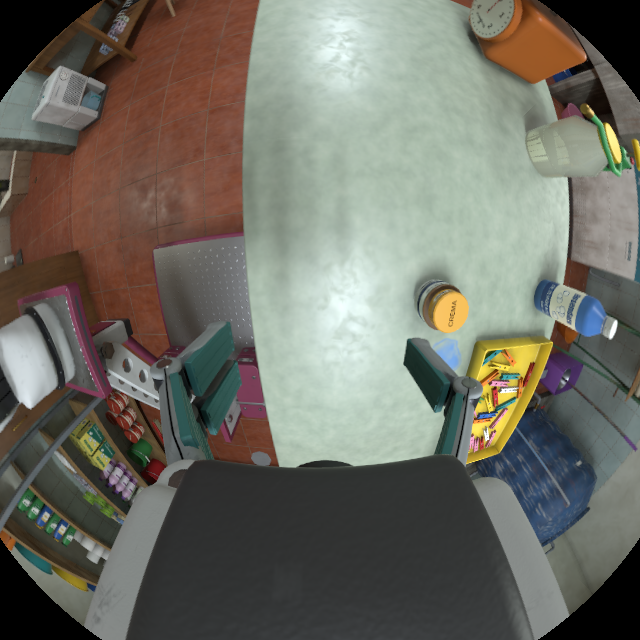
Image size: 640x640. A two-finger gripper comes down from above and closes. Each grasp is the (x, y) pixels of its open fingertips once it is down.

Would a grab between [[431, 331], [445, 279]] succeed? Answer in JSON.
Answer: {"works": true}

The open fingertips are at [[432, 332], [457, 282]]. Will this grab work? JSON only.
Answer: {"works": true}

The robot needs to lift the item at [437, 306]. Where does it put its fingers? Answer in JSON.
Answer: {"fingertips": [[424, 329], [455, 280]]}

